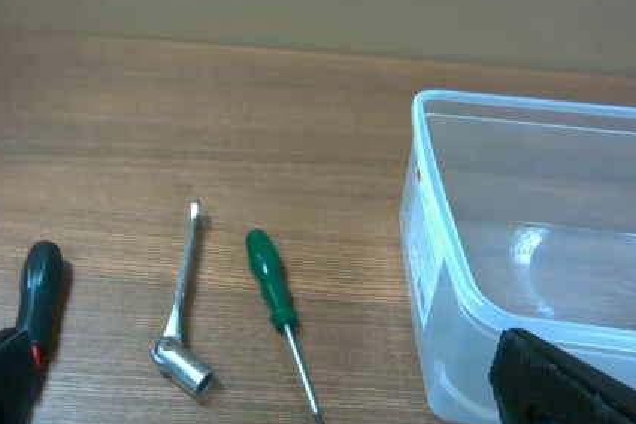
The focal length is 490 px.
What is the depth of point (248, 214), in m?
0.360
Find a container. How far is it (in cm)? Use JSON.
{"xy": [574, 203], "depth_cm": 33.3}
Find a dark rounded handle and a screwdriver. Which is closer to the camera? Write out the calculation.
Dark rounded handle: at (44, 267), depth ~ 28.2 cm
Screwdriver: at (262, 253), depth ~ 31.1 cm
Depths: 28.2 < 31.1
Closer to the camera: dark rounded handle
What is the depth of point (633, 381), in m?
0.174
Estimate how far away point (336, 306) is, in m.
0.296
